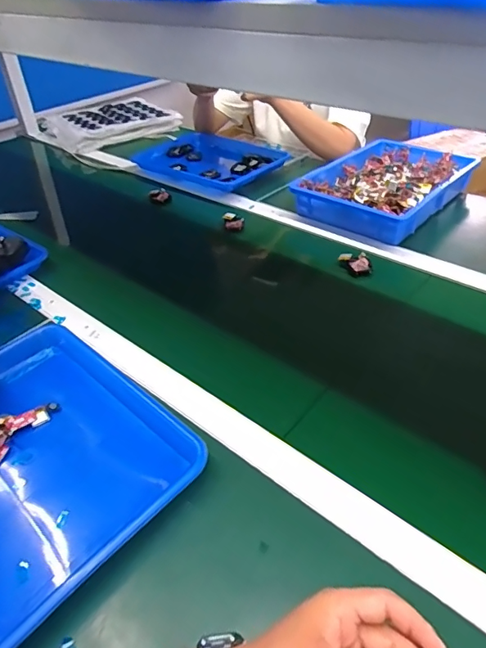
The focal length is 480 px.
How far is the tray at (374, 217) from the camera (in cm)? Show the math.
Edge pixels: (290, 190), (479, 160)
Actual span ≈ 38.7 cm
Span in the image = √((479 - 290)² + (190 - 160)²) = 191 px
Distance = focal length · actual span / span in the image = 480 · 38.7 / 191 = 97.3 cm
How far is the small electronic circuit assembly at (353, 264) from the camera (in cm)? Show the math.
Edge pixels: (339, 264), (372, 265)
Actual span ≈ 5.4 cm
Span in the image = √((372 - 339)² + (265 - 264)²) = 33 px
Distance = focal length · actual span / span in the image = 480 · 5.4 / 33 = 78.5 cm
